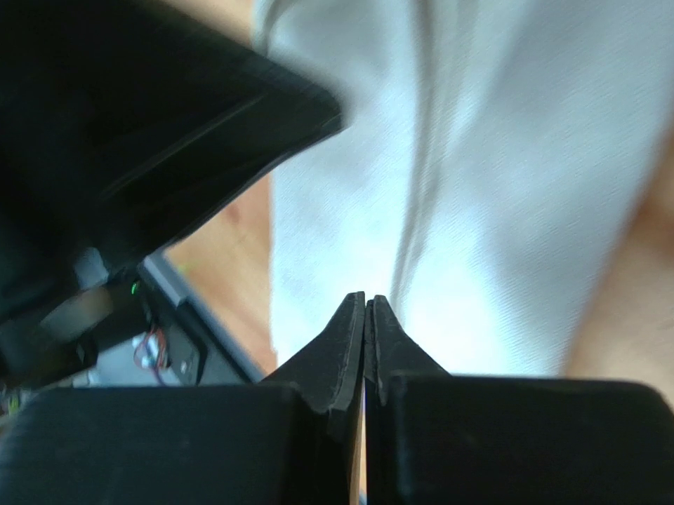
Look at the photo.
Input: Tell me whether point x=413, y=252 is closer to the camera than point x=632, y=283.
1: No
2: Yes
Output: 1
Input: Tell me whether the napkin at x=512, y=179 is closer to the camera than point x=24, y=88.
1: Yes
2: No
Output: 2
Input: Tell me whether point x=28, y=331 is closer to the camera than point x=590, y=163.
1: No
2: Yes
Output: 1
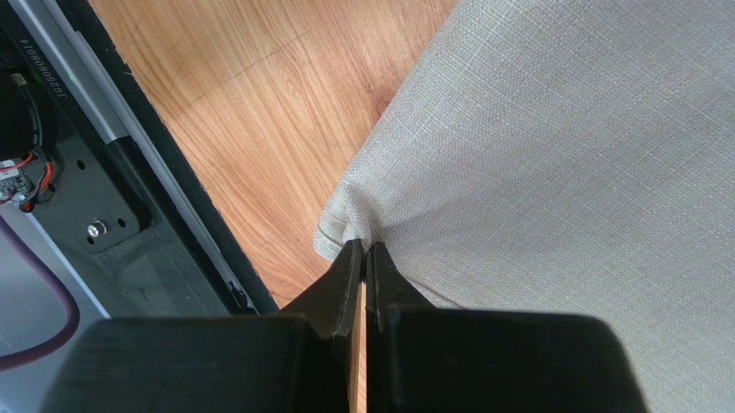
Input: Tell me whether the black base rail at x=129, y=215 is closer to the camera than point x=435, y=123.
1: No
2: Yes
Output: 1
Input: Tell me whether the soft beige-tan woven cloth napkin at x=560, y=172 is closer to the camera than point x=149, y=335.
1: Yes
2: No
Output: 2
Input: Tell me whether point x=159, y=82 is closer to the camera than point x=170, y=226.
1: Yes
2: No
Output: 1
